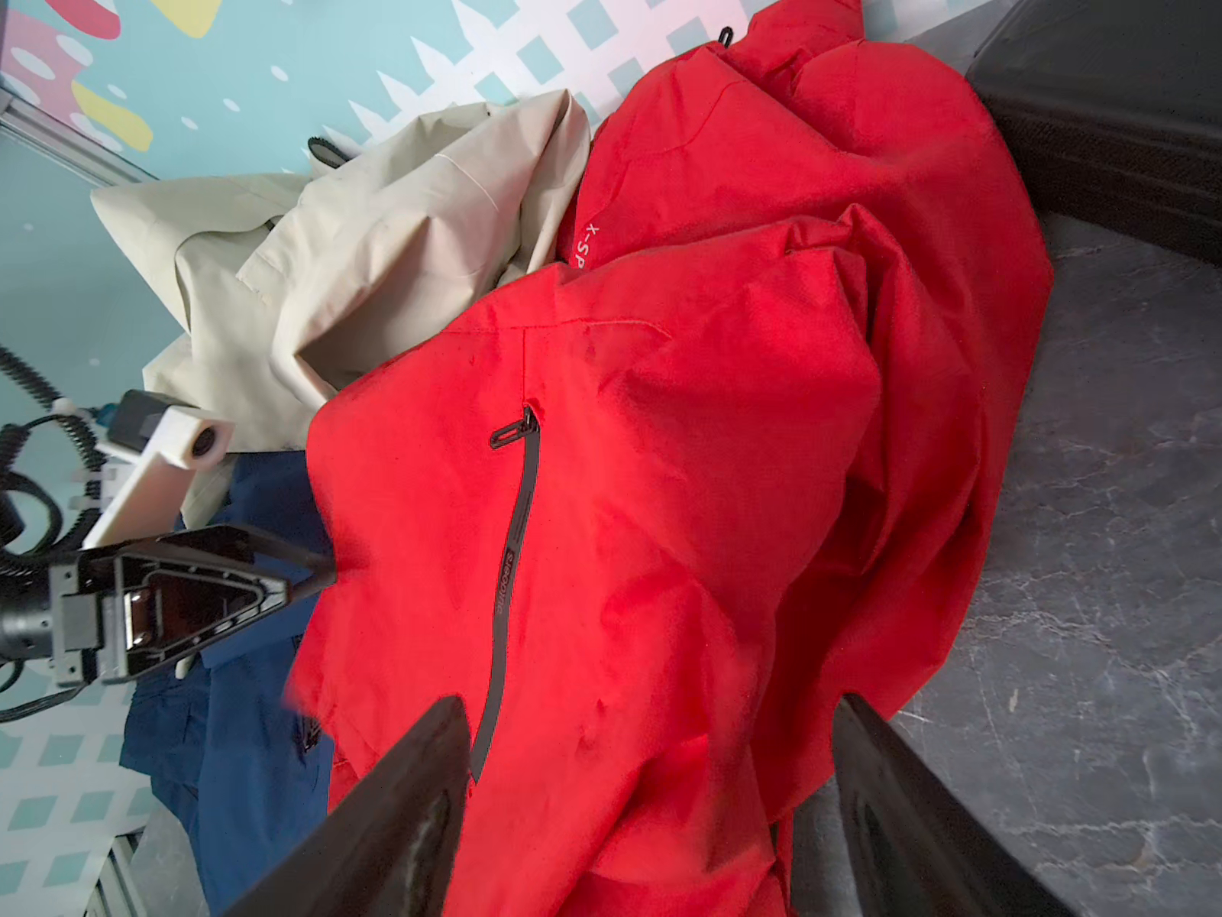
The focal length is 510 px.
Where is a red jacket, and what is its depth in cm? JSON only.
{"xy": [655, 498], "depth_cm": 13.9}
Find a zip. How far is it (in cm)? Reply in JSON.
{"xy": [528, 428], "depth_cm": 25.7}
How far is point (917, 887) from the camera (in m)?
0.068
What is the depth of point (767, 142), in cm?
23.4
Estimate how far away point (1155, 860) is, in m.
0.159
